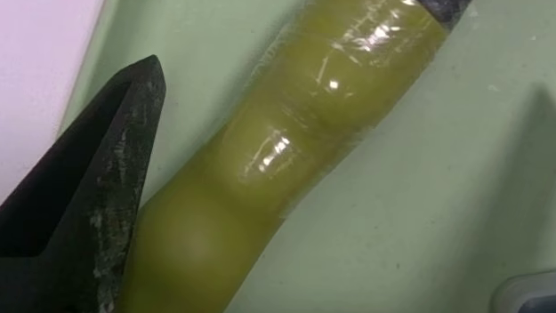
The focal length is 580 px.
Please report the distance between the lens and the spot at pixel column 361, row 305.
The spot at pixel column 361, row 305 sits about 13.8 cm away.
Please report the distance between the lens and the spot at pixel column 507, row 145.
The spot at pixel column 507, row 145 sits about 13.4 cm away.
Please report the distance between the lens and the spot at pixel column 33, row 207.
The spot at pixel column 33, row 207 sits about 8.7 cm away.
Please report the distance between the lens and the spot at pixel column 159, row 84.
The spot at pixel column 159, row 84 sits about 12.4 cm away.
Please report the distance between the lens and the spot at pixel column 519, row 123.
The spot at pixel column 519, row 123 sits about 13.4 cm away.
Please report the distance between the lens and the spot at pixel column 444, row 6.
The spot at pixel column 444, row 6 sits about 11.2 cm away.
